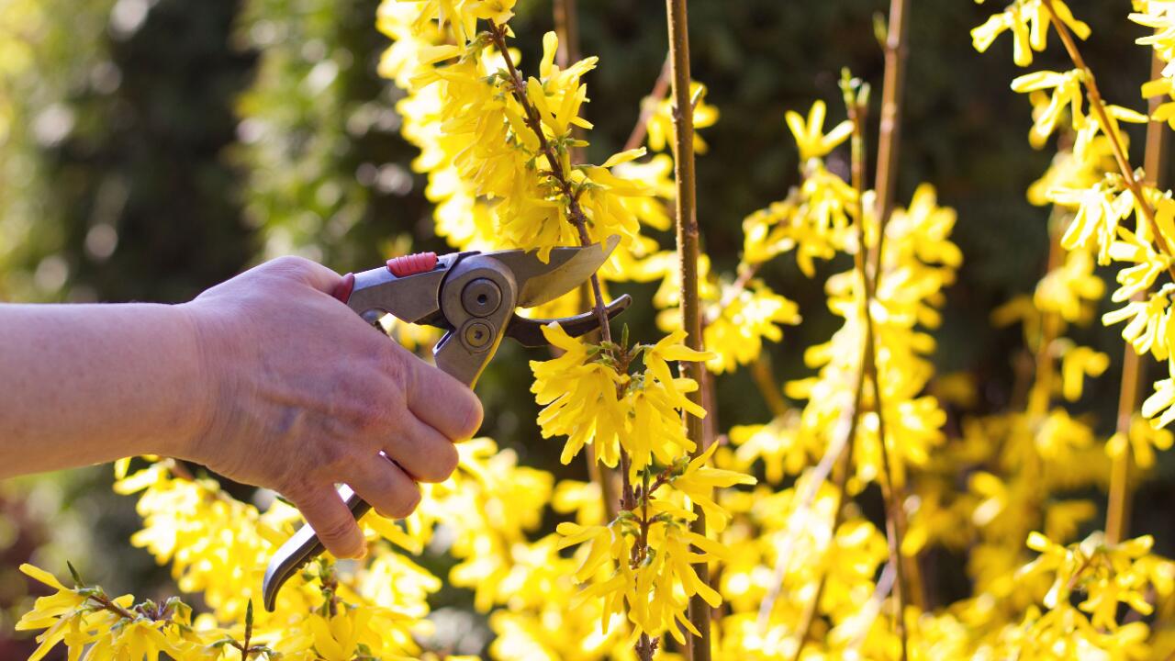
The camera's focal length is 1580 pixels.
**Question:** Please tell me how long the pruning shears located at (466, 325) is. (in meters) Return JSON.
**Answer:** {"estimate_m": 0.205}

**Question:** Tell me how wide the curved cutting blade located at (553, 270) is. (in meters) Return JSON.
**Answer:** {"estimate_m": 0.019}

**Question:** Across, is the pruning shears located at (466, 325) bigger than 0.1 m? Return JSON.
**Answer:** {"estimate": false}

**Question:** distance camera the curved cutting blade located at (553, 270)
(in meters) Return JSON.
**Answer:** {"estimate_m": 0.648}

